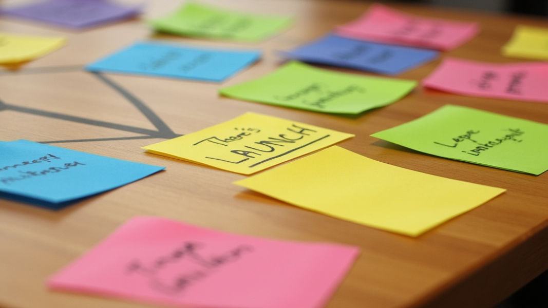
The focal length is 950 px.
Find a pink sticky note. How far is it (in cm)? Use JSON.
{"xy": [409, 29], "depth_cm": 59.9}
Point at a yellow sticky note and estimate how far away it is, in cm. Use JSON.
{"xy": [370, 192], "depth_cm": 38.8}
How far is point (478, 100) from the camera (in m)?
0.48
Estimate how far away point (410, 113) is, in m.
0.47
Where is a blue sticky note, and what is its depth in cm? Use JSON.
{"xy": [176, 61], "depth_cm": 54.0}
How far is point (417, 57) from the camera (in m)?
0.55
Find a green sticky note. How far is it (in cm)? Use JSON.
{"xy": [321, 89], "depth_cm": 49.5}
